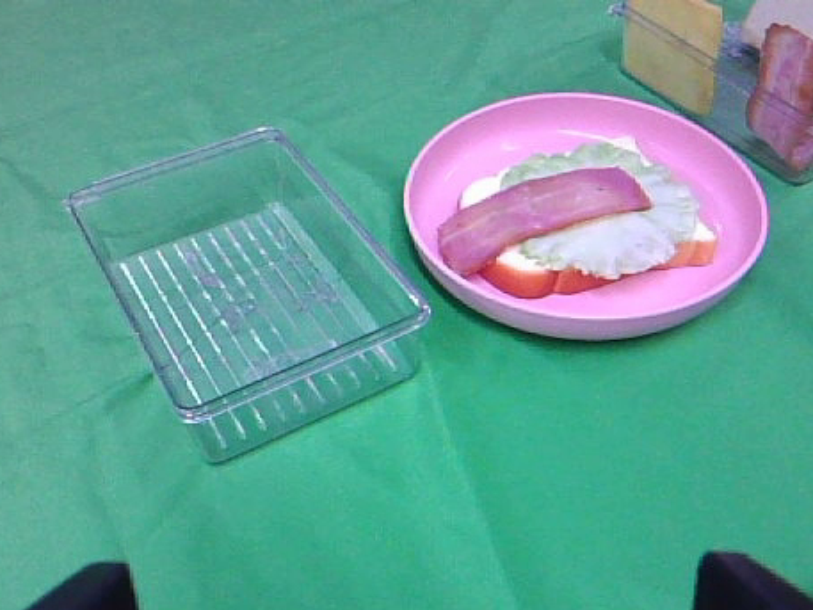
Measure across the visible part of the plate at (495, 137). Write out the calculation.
Actual size ≈ 20.7 cm
Edges: (406, 216), (767, 216)
Apparent size = 767 - 406 = 361 px
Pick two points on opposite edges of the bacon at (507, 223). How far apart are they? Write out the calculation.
Actual size ≈ 12.2 cm
Edges: (440, 248), (632, 177)
Apparent size = sqrt((632 - 440)^2 + (248 - 177)^2) = 205 px
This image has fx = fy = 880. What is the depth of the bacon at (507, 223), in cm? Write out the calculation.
Depth = focal length * actual size / apparent size = 880 * 12.2 / 205 = 52.4 cm
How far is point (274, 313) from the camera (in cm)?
50.4
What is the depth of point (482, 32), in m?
0.71
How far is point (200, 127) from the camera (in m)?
0.63
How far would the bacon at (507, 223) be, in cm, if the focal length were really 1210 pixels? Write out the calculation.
Depth = focal length * actual size / apparent size = 1210 * 12.2 / 205 = 72.0 cm
